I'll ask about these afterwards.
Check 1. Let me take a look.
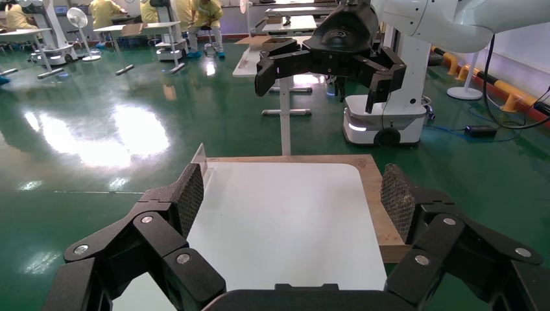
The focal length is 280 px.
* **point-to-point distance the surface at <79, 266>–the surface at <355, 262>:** 639 mm
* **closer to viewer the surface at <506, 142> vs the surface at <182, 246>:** the surface at <182, 246>
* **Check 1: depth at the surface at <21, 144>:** 2608 mm
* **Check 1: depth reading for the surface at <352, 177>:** 895 mm
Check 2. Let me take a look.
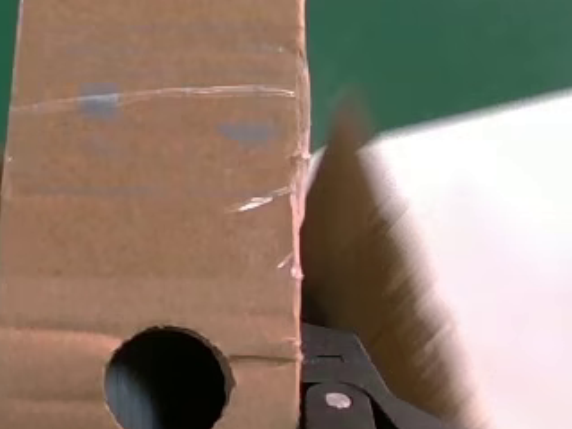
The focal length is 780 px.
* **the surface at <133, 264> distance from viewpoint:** 129 mm
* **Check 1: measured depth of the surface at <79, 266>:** 84 mm
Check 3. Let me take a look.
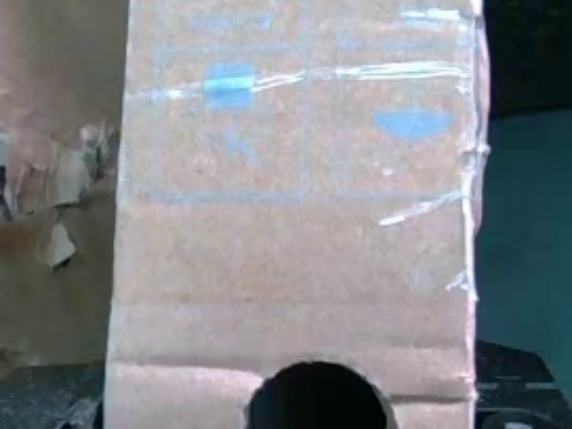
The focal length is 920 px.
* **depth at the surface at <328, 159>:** 135 mm
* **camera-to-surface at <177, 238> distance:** 134 mm
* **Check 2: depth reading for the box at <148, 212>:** 132 mm
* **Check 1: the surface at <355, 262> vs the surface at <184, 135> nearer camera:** the surface at <355, 262>
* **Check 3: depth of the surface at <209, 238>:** 133 mm
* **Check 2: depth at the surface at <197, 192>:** 134 mm
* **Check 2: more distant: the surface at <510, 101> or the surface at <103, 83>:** the surface at <510, 101>
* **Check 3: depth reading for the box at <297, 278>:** 131 mm
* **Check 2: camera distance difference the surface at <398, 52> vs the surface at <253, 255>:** 502 mm
